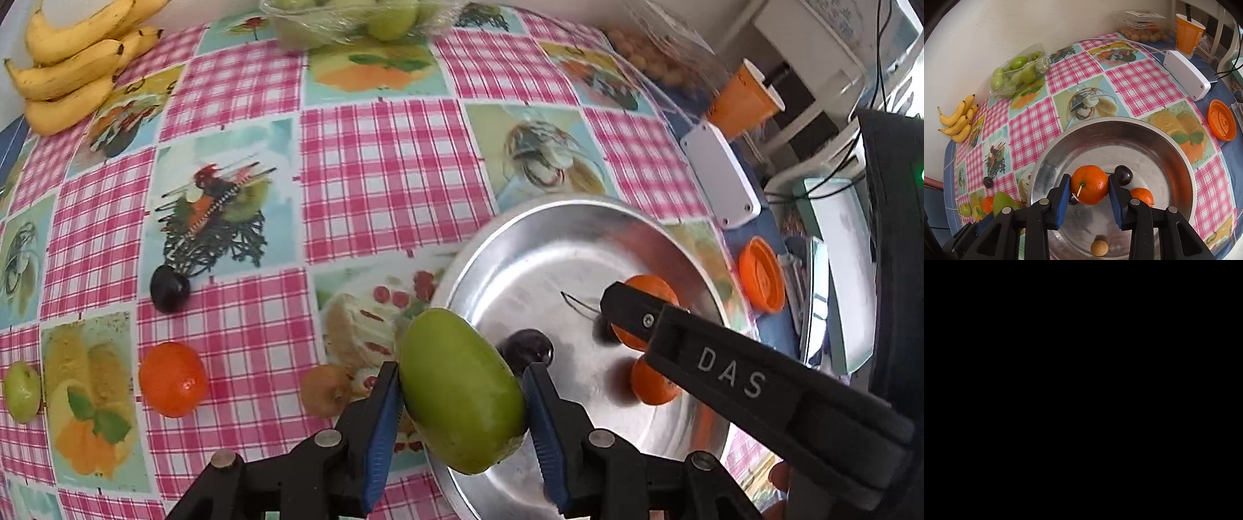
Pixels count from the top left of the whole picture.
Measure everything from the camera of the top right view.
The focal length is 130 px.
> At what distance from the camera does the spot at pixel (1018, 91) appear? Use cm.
The distance from the camera to the spot at pixel (1018, 91) is 32.2 centimetres.
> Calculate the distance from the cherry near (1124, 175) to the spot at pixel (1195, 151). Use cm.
A string stretched from the cherry near (1124, 175) to the spot at pixel (1195, 151) would measure 13.1 centimetres.
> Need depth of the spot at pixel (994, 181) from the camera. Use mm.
The spot at pixel (994, 181) appears at a camera distance of 226 millimetres.
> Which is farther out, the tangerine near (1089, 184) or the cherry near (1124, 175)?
Between the tangerine near (1089, 184) and the cherry near (1124, 175), the one lying at greater depth is the cherry.
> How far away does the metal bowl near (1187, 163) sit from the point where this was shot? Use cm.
The z-distance from the camera to the metal bowl near (1187, 163) is 11.8 centimetres.
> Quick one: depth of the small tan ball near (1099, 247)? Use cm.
The camera sees the small tan ball near (1099, 247) at a depth of 11.5 centimetres.
